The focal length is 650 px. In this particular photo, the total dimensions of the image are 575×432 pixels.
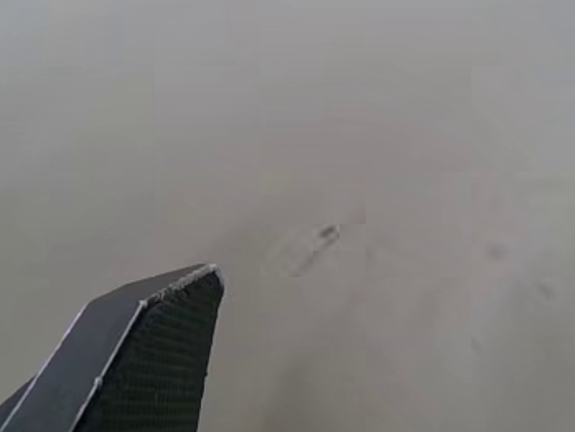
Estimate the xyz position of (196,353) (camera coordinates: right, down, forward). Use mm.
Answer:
(-12, 19, 90)

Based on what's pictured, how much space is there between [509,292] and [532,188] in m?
0.031

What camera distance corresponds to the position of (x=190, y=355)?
0.087 metres

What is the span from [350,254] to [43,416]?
3.33 inches

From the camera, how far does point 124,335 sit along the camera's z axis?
2.79 inches

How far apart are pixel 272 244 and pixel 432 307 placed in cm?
3.7

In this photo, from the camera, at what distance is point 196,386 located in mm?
89

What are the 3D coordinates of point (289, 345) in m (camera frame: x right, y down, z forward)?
(0.000, 0.024, 0.121)

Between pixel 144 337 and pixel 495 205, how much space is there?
0.095 meters

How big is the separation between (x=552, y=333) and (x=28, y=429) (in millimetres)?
91

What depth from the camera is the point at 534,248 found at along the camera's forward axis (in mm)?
131

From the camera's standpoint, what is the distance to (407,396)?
11.2cm

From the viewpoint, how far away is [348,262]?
13.6cm

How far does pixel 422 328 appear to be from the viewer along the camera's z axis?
122mm

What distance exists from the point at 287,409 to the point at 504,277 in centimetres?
5.2

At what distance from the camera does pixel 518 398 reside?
0.350 feet

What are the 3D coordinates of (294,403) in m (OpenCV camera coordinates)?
(0.001, 0.033, 0.111)

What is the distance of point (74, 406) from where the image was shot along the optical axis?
0.205 ft
